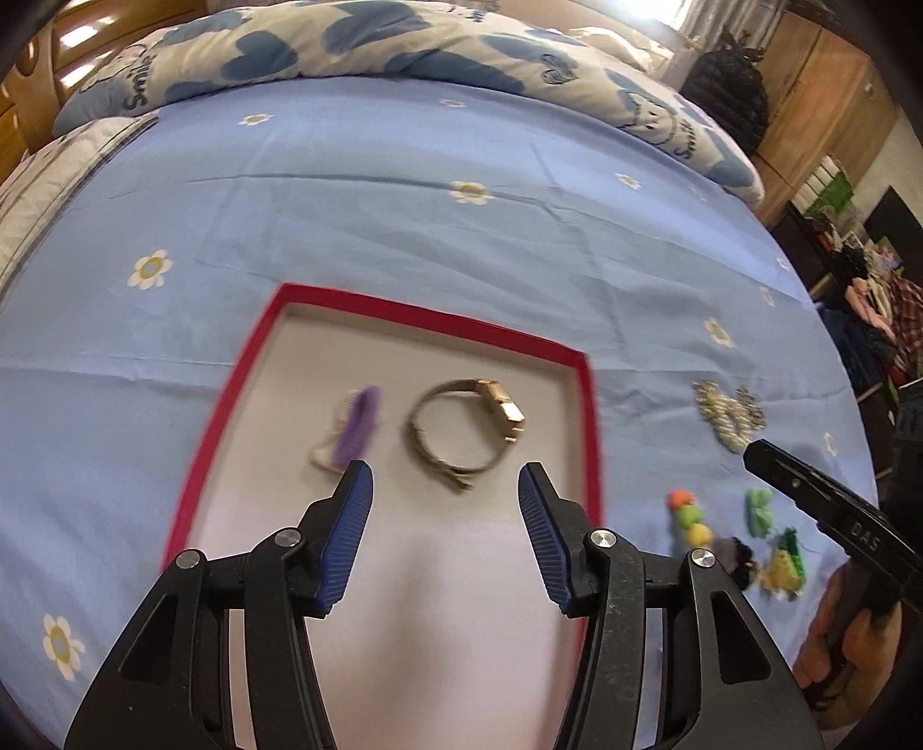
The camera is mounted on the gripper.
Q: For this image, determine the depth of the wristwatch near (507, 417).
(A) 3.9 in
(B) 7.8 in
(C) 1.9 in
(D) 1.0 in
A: B
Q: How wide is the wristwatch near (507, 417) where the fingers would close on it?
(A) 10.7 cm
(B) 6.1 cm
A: B
